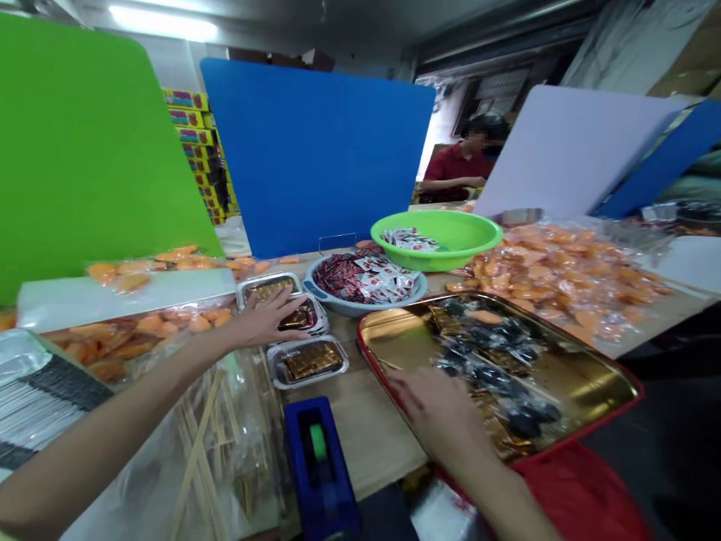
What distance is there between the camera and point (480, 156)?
1.756m

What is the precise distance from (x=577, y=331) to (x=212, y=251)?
98.3 cm

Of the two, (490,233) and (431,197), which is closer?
(490,233)

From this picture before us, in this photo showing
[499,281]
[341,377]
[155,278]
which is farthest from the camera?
[499,281]

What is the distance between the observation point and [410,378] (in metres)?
0.273

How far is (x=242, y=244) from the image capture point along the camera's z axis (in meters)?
0.744

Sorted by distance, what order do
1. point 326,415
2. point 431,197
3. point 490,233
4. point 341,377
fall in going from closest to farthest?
point 326,415 → point 341,377 → point 490,233 → point 431,197

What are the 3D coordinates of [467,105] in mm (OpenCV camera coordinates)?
(2698, -5612, 6389)

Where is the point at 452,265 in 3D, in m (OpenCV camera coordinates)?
(0.218, -0.017, 0.604)

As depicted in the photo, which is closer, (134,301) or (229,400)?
(229,400)

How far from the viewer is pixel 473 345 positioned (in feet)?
1.627

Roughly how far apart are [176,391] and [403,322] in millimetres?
458

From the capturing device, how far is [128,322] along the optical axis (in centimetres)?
43.1

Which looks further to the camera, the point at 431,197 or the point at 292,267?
the point at 431,197

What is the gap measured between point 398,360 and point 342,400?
14.5cm

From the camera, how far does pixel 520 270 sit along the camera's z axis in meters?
0.747

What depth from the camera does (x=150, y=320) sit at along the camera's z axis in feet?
1.384

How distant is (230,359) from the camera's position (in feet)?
1.218

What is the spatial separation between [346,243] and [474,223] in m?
0.424

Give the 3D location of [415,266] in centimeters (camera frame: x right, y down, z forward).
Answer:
(13.2, -1.2, 60.3)

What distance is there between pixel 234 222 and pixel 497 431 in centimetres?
90.7

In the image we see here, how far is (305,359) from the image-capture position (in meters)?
0.411

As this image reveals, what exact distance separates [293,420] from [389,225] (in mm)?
609
